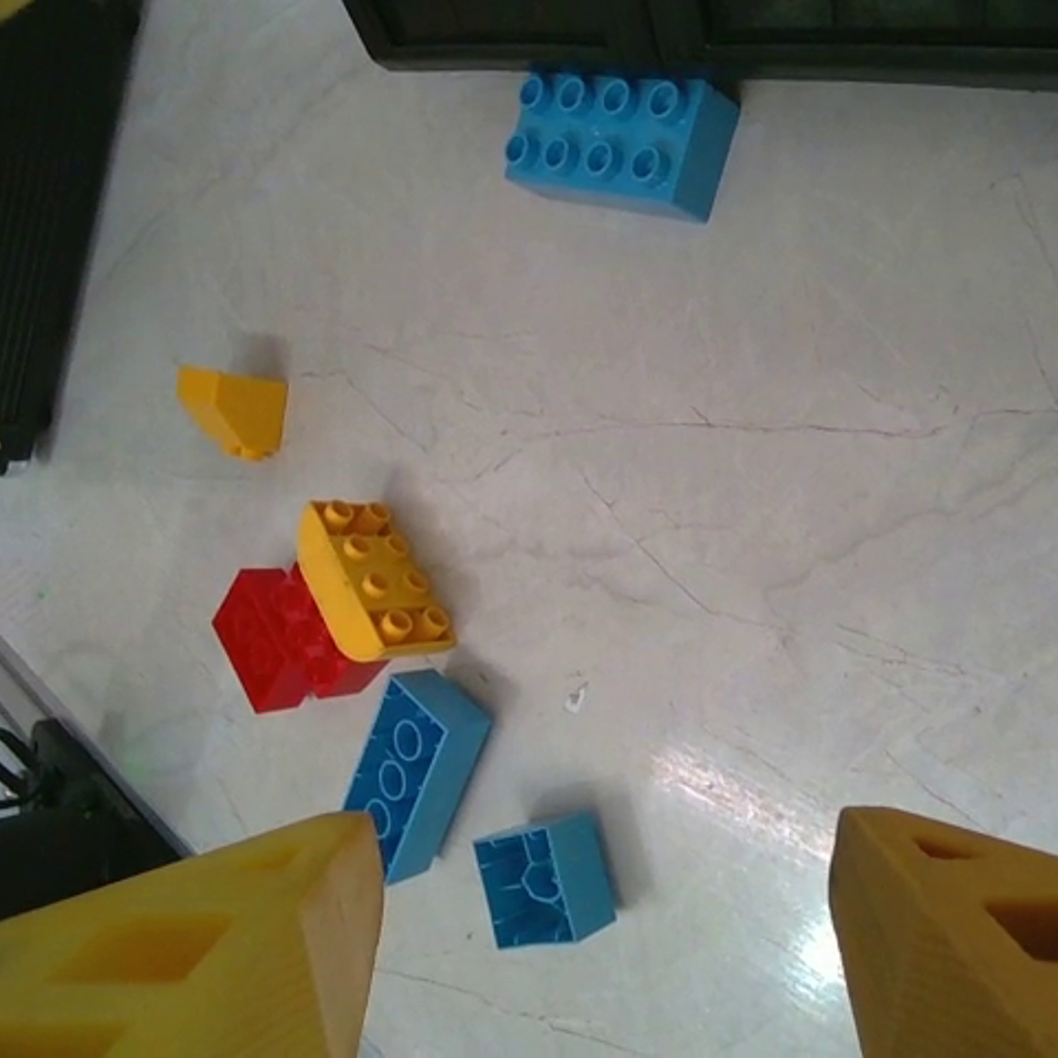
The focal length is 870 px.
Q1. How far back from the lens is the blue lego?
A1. 0.233 m

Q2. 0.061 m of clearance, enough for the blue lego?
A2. yes

